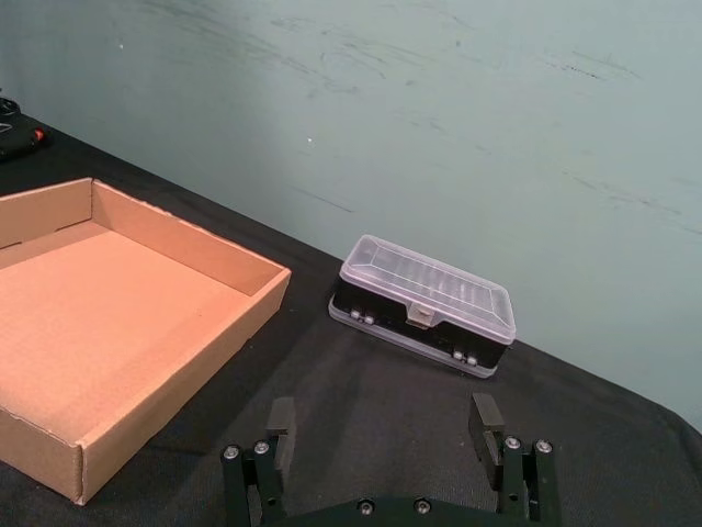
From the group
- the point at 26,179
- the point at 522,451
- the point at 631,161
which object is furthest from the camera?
the point at 631,161

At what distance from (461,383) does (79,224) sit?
35.7 cm

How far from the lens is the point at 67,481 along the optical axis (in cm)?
18.5

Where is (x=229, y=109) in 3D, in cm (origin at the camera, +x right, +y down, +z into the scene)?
(-21.0, -27.1, 75.2)

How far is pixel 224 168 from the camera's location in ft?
2.627

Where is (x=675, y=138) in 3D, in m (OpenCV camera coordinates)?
(0.419, -0.162, 0.552)

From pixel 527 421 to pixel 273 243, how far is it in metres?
0.292

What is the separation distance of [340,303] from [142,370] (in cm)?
16.3

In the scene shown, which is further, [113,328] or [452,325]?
[452,325]

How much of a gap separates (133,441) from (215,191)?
0.673 meters

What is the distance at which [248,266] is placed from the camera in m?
0.358

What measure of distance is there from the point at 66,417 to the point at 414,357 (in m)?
0.250

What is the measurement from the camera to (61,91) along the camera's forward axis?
866 millimetres

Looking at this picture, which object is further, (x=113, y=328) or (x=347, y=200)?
(x=347, y=200)

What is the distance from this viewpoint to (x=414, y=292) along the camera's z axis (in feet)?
1.188

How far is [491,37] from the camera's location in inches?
22.88

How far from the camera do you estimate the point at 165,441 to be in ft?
0.760

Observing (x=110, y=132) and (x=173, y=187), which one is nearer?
(x=173, y=187)

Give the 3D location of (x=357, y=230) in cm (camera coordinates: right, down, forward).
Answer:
(1.2, -6.0, 75.5)

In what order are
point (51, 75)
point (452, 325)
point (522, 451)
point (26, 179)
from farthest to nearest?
1. point (51, 75)
2. point (26, 179)
3. point (452, 325)
4. point (522, 451)

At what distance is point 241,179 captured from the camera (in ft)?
2.613

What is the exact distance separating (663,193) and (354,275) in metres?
0.483

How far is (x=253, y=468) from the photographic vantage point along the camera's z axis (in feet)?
0.439
